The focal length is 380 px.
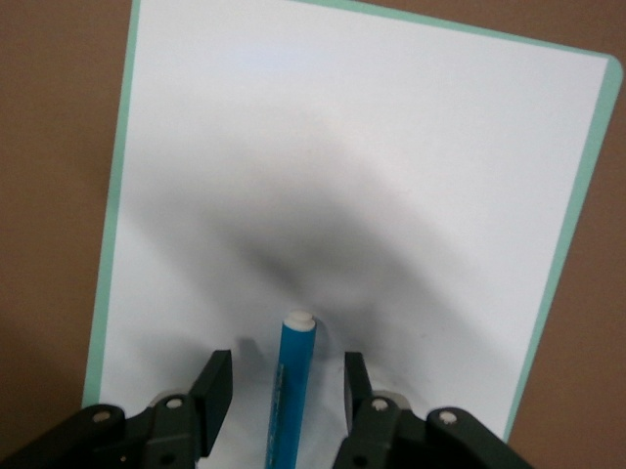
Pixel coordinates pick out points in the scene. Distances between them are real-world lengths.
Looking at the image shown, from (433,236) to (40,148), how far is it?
0.194 metres

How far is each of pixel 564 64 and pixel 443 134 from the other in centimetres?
6.1

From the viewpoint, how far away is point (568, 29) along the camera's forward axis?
167 millimetres

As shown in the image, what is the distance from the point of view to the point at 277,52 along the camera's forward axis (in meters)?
0.171

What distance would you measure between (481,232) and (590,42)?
9.6 cm

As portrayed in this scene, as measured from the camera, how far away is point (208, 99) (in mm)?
175

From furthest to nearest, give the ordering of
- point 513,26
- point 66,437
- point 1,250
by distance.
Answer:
point 1,250, point 513,26, point 66,437

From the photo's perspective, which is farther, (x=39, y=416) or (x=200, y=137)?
(x=39, y=416)

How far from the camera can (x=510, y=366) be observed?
18.8cm

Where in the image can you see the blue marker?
[291,391]

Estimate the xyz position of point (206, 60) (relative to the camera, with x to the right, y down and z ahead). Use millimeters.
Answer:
(-50, -81, 172)

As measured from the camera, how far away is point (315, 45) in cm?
17.0

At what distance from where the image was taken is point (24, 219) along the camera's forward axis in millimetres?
187

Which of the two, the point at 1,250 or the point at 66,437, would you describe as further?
the point at 1,250

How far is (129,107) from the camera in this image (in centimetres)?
17.7

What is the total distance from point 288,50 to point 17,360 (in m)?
0.210

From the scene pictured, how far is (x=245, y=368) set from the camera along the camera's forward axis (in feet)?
0.631

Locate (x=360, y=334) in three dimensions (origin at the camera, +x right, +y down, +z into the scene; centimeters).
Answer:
(2.2, 4.9, 18.8)
